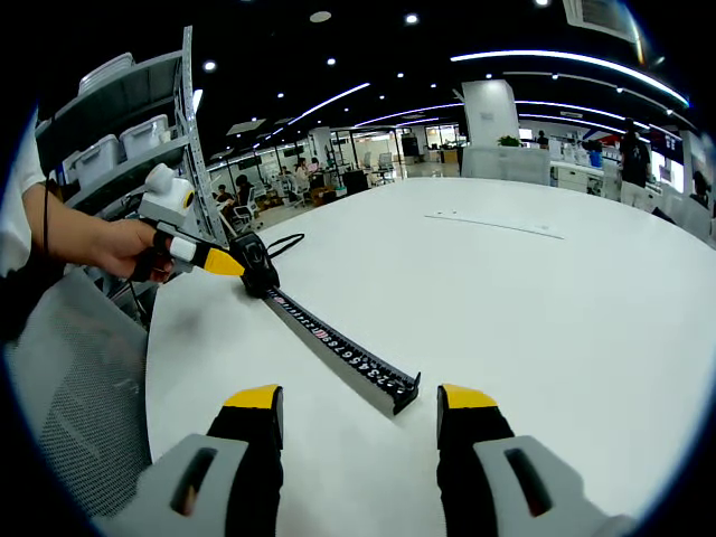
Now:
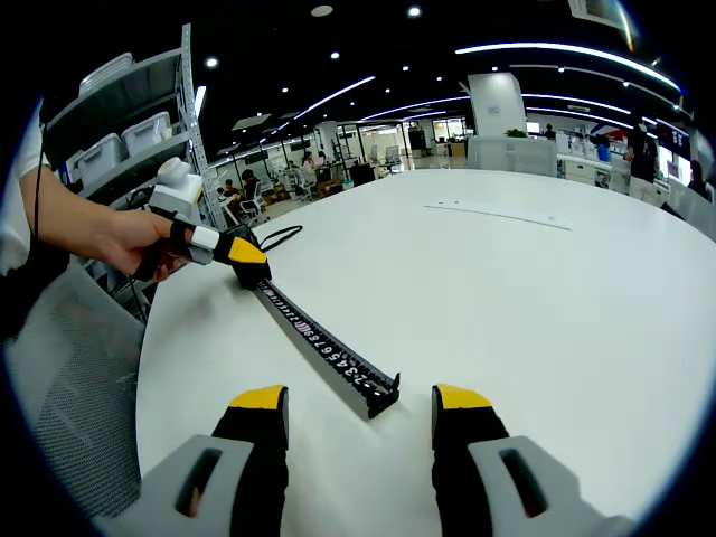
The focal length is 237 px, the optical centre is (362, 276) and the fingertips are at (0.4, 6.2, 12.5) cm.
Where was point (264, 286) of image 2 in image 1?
[274, 294]
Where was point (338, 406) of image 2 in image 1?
[358, 406]
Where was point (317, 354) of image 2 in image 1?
[338, 358]
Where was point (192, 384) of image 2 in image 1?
[206, 391]
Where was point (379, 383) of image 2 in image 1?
[401, 382]
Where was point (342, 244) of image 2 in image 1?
[347, 253]
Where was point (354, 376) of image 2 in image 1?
[376, 377]
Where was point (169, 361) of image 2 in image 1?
[178, 369]
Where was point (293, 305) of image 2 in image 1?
[307, 313]
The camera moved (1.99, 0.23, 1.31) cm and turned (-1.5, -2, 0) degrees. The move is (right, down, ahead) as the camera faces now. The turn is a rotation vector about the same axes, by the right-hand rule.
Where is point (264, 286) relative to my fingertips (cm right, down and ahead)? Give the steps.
Match in image 1: (274, 294)
Lens distortion: too large to triangulate
Estimated depth ≈ 28.0 cm
Right of the camera ≈ -12.3 cm
Down from the camera ≈ 1.3 cm
From the fingertips = (right, down, depth) − fingertips = (-12.3, 1.3, 28.0) − (0.4, 6.2, 12.5) = (-12.7, -4.9, 15.5) cm
Between the fingers? no
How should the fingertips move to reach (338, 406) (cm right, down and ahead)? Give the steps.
Match in image 1: (358, 406)
Lens distortion: too large to triangulate
Estimated depth ≈ 13.3 cm
Right of the camera ≈ -1.5 cm
Down from the camera ≈ 8.2 cm
From the fingertips = (right, down, depth) − fingertips = (-1.5, 8.2, 13.3) − (0.4, 6.2, 12.5) = (-1.9, 2.0, 0.8) cm
Between the fingers? no
